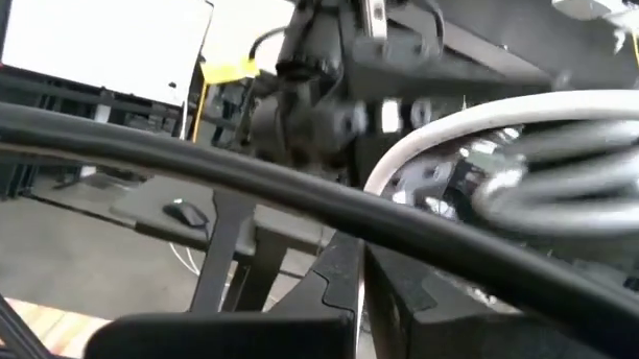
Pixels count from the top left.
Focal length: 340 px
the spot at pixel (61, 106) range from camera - 2.313 m
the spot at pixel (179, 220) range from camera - 0.835 m
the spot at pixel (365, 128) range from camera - 0.156 m
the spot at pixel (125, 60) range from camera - 2.380 m
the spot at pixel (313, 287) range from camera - 0.066 m
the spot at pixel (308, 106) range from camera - 0.184 m
